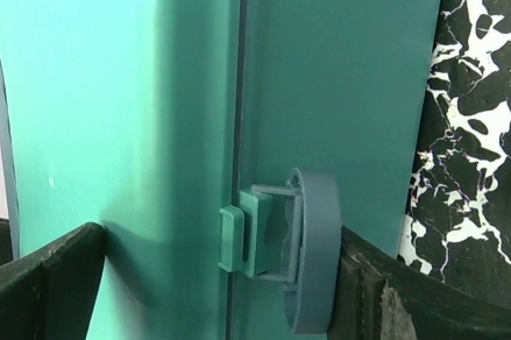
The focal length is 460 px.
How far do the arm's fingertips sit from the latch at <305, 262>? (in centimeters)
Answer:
4.1
